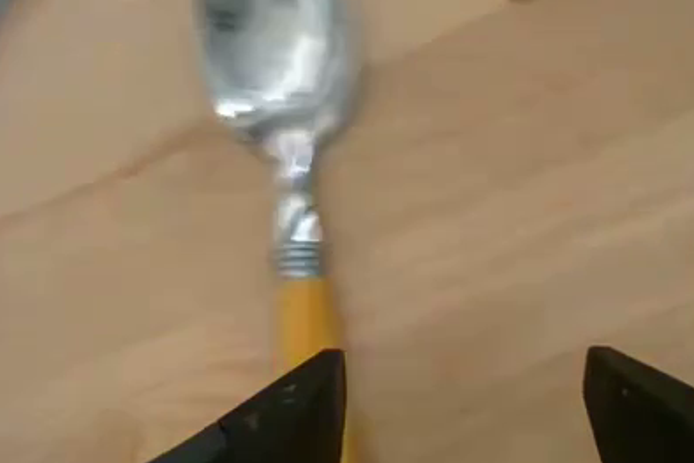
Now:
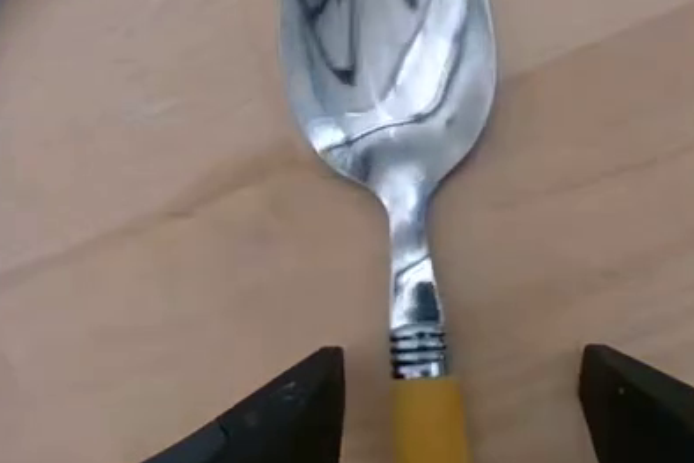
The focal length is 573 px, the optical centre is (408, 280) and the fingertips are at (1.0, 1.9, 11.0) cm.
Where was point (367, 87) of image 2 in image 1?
[263, 71]
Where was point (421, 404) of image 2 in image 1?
[299, 295]
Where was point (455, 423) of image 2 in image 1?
[326, 308]
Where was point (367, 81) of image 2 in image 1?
[263, 67]
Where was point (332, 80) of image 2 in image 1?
[238, 64]
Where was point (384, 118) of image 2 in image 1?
[276, 97]
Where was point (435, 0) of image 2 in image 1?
[311, 12]
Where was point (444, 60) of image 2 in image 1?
[318, 55]
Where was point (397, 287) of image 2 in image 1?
[283, 217]
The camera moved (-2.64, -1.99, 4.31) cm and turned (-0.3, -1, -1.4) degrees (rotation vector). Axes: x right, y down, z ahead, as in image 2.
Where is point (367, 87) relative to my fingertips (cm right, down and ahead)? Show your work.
In image 1: (263, 71)
Lens distortion: small
With the camera's turn undone = (263, 71) rotated by (0.3, 1, 1.4) degrees = (278, 65)
Shift in x = 278 - 367 = -89 px
Pixels from centre = 278 - 408 = -130 px
Depth = (focal length * move right - pixels from centre * move ahead) / shift = (573 * (-2.64) - (-130) * 4.31) / (-89) = (-1512.72 - (-560.3)) / (-89) = -952.42 / (-89) = 10.7 cm
Right of the camera = (x - centre x) * depth / focal length = (367 - 408) * 10.7 / 573 = -0.8 cm
Down from the camera = (y - centre y) * depth / focal length = (87 - 280) * 10.7 / 573 = -3.6 cm
Offset = (right, down, depth) - fingertips = (-0.8, -3.6, 10.7) - (1.0, 1.9, 11.0) = (-1.8, -5.5, -0.3) cm
Between the fingers? no
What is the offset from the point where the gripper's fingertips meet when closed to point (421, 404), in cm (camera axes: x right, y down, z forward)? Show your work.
In image 1: (299, 295)
Lens distortion: small
With the camera's turn undone = (299, 295) rotated by (0.3, 1, 1.4) degrees = (309, 289)
Shift in y = 289 - 404 = -115 px
Pixels from centre = 289 - 280 = 9 px
Depth = (focal length * move down - pixels from centre * move ahead) / shift = (573 * (-1.99) - 9 * 4.31) / (-115) = (-1140.27 - 38.79) / (-115) = -1179.06 / (-115) = 10.3 cm
Right of the camera = (x - centre x) * depth / focal length = (421 - 408) * 10.3 / 573 = 0.2 cm
Down from the camera = (y - centre y) * depth / focal length = (404 - 280) * 10.3 / 573 = 2.2 cm
Offset = (right, down, depth) - fingertips = (0.2, 2.2, 10.3) - (1.0, 1.9, 11.0) = (-0.8, 0.3, -0.7) cm
Between the fingers? yes
